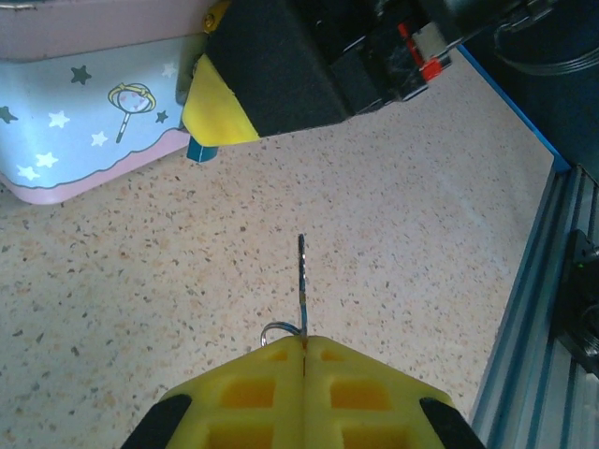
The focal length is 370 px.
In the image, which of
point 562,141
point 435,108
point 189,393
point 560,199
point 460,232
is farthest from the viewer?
point 562,141

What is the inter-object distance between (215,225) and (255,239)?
0.084 feet

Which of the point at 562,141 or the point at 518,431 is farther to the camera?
the point at 562,141

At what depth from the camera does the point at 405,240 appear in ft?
0.957

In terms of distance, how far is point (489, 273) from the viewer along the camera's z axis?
33.0cm

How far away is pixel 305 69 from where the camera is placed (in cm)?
12.1

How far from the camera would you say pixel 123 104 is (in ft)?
0.440

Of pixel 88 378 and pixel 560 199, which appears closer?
pixel 88 378

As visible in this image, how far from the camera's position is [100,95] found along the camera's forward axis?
12.6 cm

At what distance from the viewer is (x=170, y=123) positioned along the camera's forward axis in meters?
0.158

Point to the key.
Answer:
(301, 278)

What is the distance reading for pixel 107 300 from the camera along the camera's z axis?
16.5 cm

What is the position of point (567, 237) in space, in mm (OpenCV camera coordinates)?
(338, 17, 454)

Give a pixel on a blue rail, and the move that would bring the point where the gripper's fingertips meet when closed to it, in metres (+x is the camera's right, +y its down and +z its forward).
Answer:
(524, 327), offset (0.199, 0.058, 0.227)

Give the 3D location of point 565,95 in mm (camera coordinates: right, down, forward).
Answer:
(429, -206, 581)

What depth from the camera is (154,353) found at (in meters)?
0.165

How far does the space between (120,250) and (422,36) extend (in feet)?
0.523

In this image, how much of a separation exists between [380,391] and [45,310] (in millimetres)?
149

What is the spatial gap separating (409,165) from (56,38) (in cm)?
29.9

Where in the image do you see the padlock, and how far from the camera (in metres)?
(200, 150), 0.161 metres
